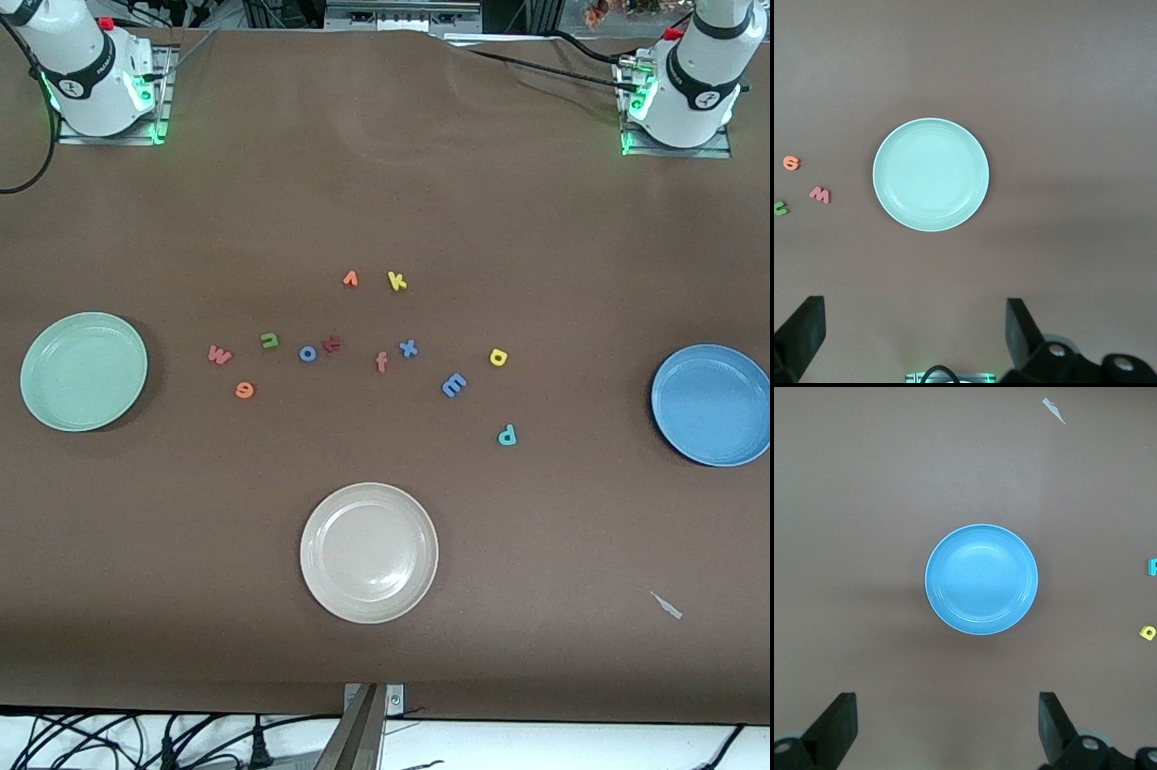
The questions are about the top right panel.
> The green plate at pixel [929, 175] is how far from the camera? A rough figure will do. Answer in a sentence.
It's about 0.55 m away.
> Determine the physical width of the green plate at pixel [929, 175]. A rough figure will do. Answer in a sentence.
It measures about 0.20 m.
